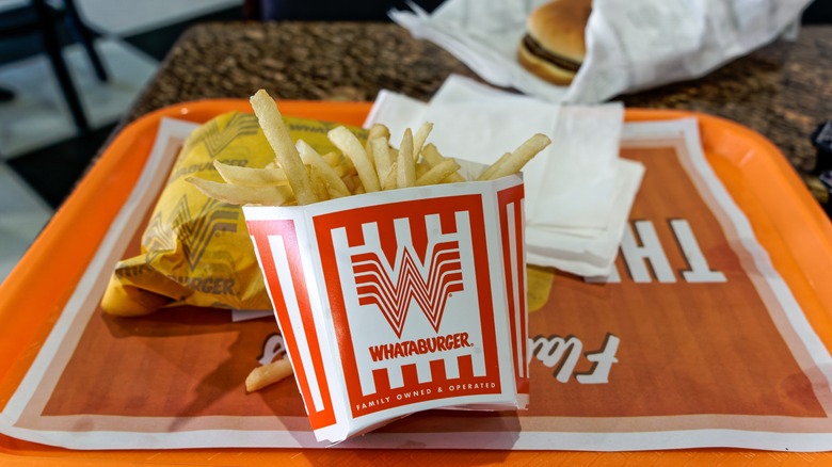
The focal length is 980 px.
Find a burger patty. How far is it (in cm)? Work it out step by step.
Pixel: (549, 55)
Edges: (523, 41), (577, 70)
Size in the image = sqrt((577 - 523)^2 + (70 - 41)^2) = 61 px
True size: about 4.2 cm
Distance = focal length * true size / size in the image = 980 * 4.2 / 61 = 67.5 cm
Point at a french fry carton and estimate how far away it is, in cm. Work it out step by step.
Pixel: (399, 301)
Edges: (273, 305), (525, 296)
Size in the image = sqrt((525 - 273)^2 + (305 - 296)^2) = 252 px
True size: about 10.2 cm
Distance = focal length * true size / size in the image = 980 * 10.2 / 252 = 39.7 cm
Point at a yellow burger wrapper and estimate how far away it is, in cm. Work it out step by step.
Pixel: (204, 227)
Edges: (138, 315), (285, 116)
Size in the image = sqrt((285 - 138)^2 + (315 - 116)^2) = 247 px
True size: about 12.0 cm
Distance = focal length * true size / size in the image = 980 * 12.0 / 247 = 47.6 cm
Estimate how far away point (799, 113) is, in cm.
64.8
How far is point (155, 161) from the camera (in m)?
0.592
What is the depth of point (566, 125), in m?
0.599
